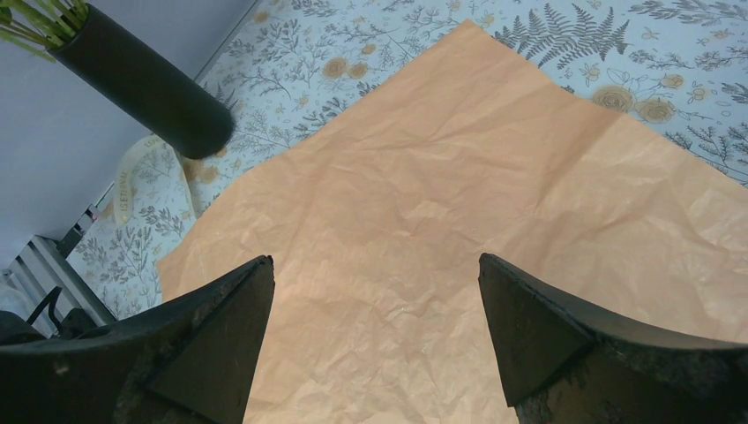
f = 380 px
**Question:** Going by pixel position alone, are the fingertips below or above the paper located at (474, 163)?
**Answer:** Below

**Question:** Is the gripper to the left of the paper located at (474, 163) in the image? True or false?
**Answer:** True

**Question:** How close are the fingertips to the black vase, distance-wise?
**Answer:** 44.7 cm

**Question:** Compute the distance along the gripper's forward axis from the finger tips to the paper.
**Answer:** 23.3 cm

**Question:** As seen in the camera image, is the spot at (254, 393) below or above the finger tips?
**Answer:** Below

